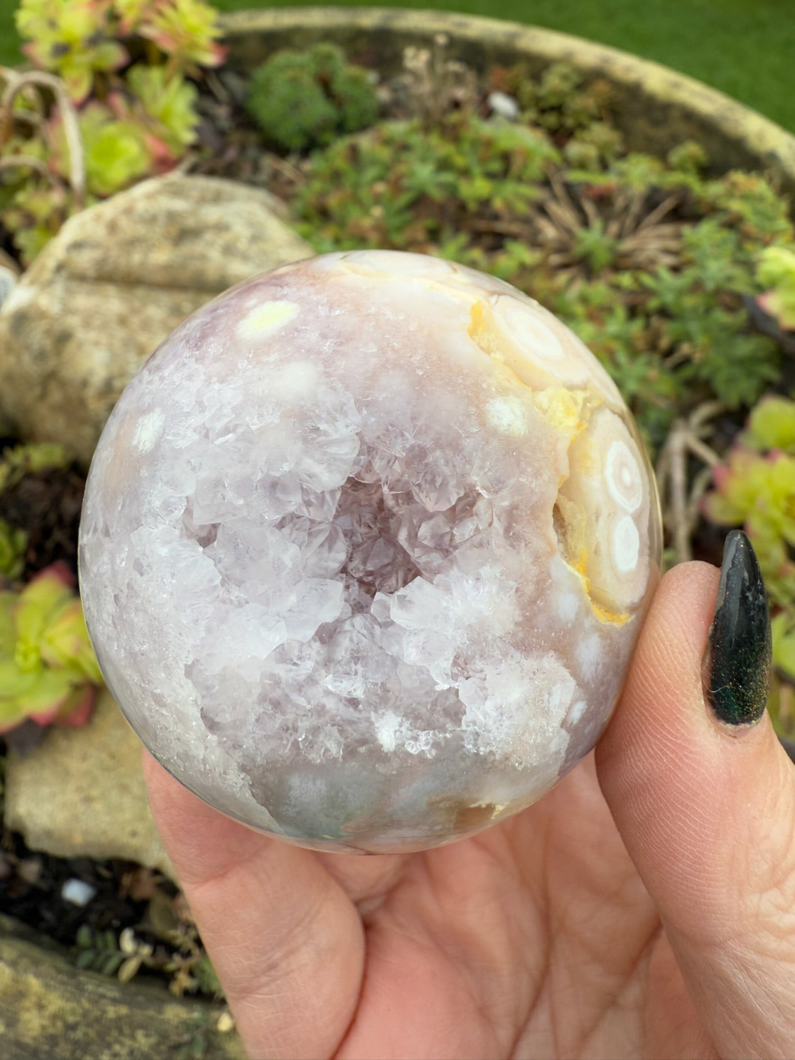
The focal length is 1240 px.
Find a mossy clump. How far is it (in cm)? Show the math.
Location: (310, 97)
Opposite edges: (246, 103), (376, 92)
Apparent size = √((376 - 246)² + (103 - 92)²) = 130 px
Real size ≈ 3.9 cm
Depth = focal length · real size / apparent size = 1240 · 3.9 / 130 = 37.2 cm
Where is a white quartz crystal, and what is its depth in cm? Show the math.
Location: (369, 552)
Opposite edges: (327, 845), (412, 256)
Apparent size = √((412 - 327)² + (845 - 256)²) = 595 px
Real size ≈ 7.4 cm
Depth = focal length · real size / apparent size = 1240 · 7.4 / 595 = 15.4 cm
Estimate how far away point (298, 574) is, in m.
0.150
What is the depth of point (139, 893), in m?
0.251
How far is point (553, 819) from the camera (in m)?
0.219
